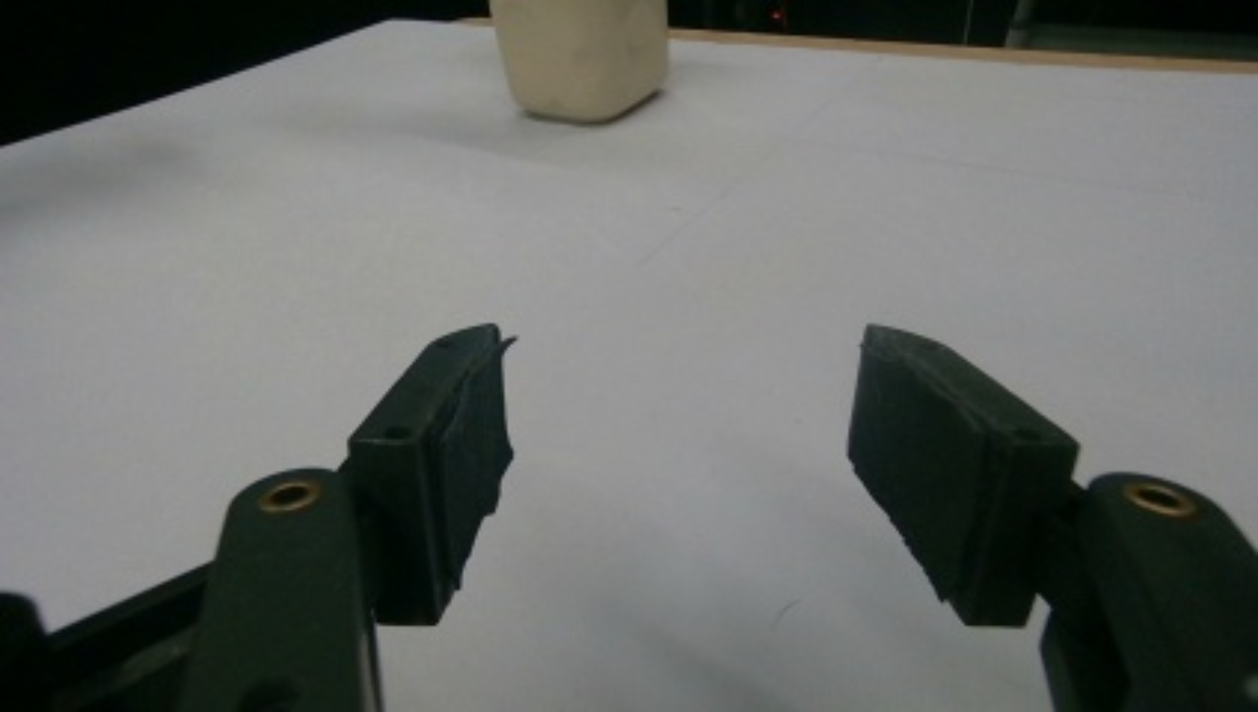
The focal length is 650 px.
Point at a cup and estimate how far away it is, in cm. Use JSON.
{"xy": [583, 54], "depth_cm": 33.8}
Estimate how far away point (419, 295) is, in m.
0.251
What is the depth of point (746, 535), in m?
0.154
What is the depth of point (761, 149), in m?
0.320
